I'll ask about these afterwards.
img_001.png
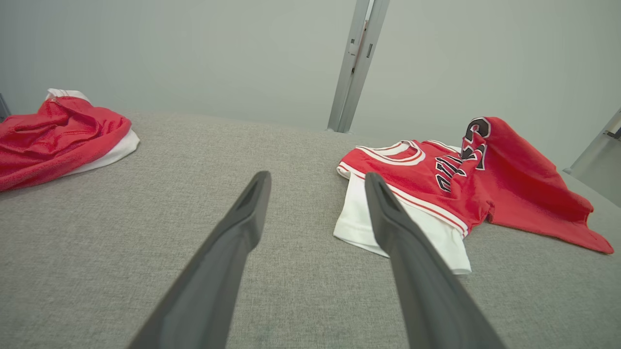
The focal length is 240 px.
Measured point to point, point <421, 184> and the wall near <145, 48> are 72 cm apart.
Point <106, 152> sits 25 cm from the camera.
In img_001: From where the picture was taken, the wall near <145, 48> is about 59 cm away.
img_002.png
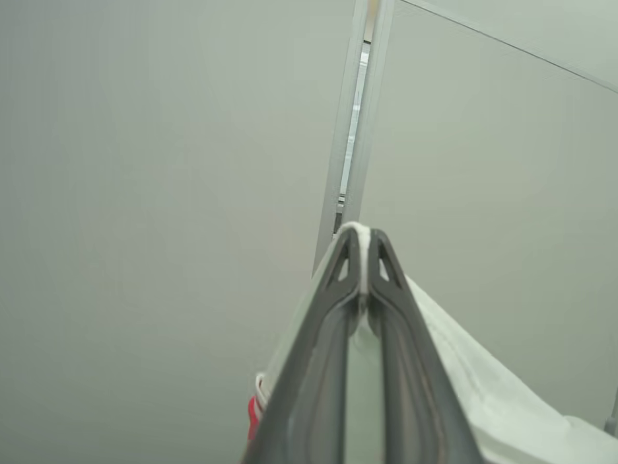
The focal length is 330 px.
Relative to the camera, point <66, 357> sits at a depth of 62 cm.
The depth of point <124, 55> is 60 cm.
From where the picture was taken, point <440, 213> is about 74 cm away.
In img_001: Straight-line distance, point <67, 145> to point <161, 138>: 10 cm.
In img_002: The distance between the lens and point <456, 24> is 71 cm.
